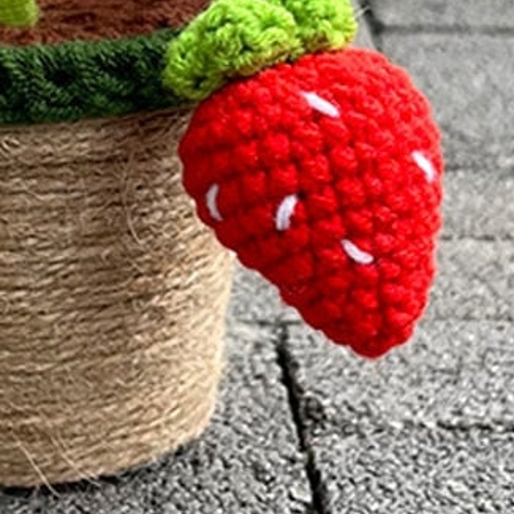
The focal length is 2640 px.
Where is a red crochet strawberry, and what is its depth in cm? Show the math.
Position in the image: (326, 190)
Opposite edges: (263, 70), (405, 339)
Apparent size = sqrt((405 - 263)**2 + (339 - 70)**2) = 304 px
Physical size ~ 5.6 cm
Depth = focal length * physical size / apparent size = 2640 * 5.6 / 304 = 48.6 cm
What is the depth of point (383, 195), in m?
0.486
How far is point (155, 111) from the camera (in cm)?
52.4
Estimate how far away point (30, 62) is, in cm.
51.2
